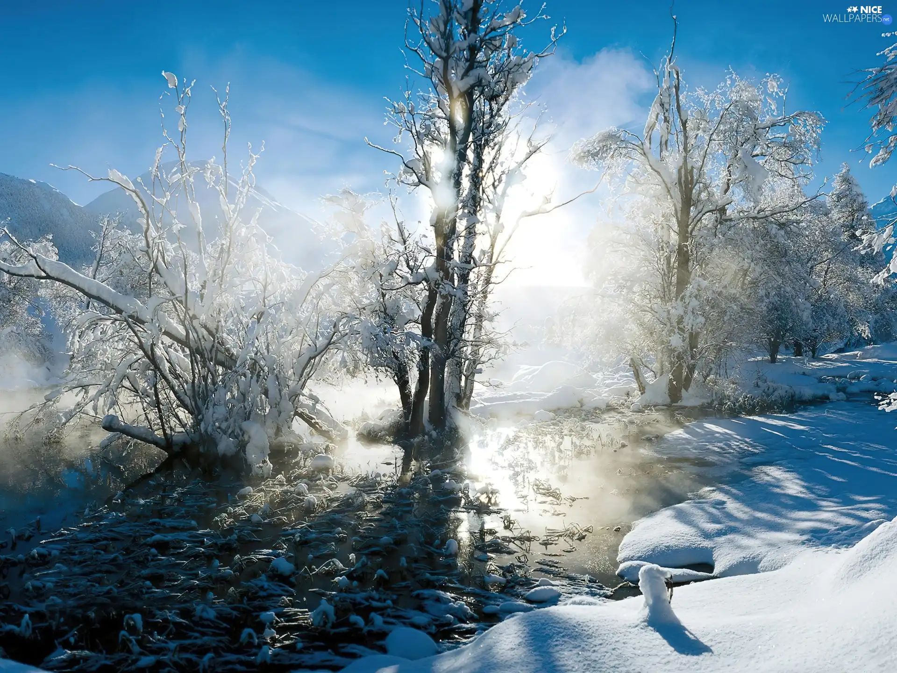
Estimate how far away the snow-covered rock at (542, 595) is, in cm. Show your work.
Endpoints: (525, 595), (560, 592)
Real size: about 32.3 cm
Size in pixels = sqrt((560 - 525)^2 + (595 - 592)^2) = 35 px
Focal length: about 480 px
Depth = focal length * real size / size in pixels = 480 * 32.3 / 35 = 443.0 cm
